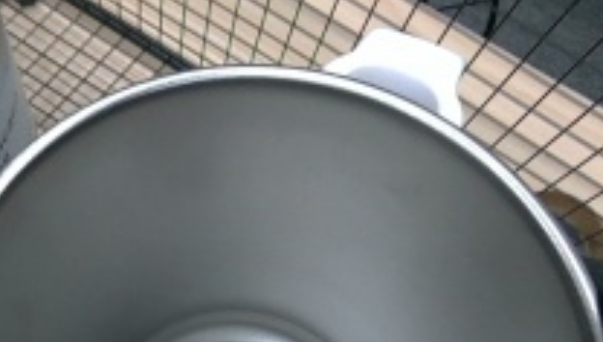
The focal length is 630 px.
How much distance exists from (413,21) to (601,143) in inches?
4.49

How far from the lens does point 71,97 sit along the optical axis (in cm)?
29.0

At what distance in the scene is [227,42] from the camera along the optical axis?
1.072 ft

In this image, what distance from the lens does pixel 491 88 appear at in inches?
12.77

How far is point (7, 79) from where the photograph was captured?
0.439 feet

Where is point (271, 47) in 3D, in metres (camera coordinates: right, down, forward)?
(-0.017, -0.062, 0.331)

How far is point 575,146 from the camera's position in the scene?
350 mm

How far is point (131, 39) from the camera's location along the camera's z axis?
312 mm

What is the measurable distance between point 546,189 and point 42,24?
0.858 feet

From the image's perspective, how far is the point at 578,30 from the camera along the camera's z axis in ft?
4.403

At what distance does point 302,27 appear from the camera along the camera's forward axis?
342 millimetres

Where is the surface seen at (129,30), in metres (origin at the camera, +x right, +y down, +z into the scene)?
(-0.086, -0.070, 0.313)

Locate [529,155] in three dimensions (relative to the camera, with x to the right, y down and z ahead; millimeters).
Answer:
(111, -7, 342)

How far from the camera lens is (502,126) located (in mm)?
345
